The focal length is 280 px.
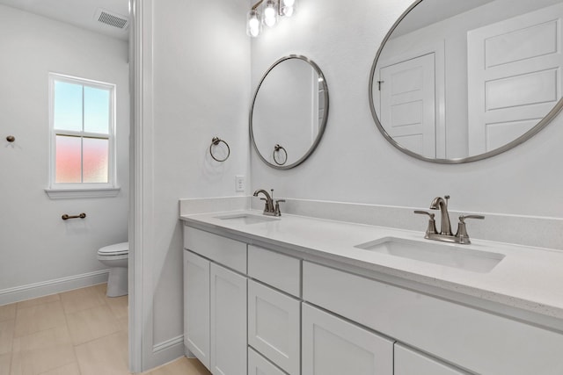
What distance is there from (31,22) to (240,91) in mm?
2152

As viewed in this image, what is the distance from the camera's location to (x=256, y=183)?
206 centimetres

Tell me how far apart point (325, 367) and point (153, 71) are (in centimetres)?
168

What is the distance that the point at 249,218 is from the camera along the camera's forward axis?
6.05 feet

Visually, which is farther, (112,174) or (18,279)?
(112,174)

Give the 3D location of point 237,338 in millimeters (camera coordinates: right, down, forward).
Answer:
(-200, 681, 1253)

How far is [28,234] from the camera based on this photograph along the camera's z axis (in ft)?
8.23

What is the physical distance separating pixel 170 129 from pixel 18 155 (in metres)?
1.81

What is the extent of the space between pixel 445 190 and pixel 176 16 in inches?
69.9

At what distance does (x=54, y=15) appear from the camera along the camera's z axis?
2561 mm

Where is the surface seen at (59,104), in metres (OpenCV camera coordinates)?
(-2.15, -0.80, 2.70)

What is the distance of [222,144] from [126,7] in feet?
5.78

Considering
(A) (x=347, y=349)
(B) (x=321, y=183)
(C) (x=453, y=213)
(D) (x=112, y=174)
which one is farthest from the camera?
(D) (x=112, y=174)

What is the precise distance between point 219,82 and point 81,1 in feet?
5.33

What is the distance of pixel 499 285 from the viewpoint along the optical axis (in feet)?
1.94

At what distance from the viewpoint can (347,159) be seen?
151cm

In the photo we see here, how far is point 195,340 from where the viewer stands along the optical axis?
1.56 meters

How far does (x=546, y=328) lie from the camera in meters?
0.53

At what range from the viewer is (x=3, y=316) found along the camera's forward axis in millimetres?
2172

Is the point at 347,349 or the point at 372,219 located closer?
the point at 347,349

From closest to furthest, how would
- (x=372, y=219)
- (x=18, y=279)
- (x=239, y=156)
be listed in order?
(x=372, y=219) → (x=239, y=156) → (x=18, y=279)

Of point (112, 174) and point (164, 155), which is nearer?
point (164, 155)

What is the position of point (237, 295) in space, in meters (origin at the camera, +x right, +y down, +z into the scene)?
(-0.20, 0.49, 1.26)
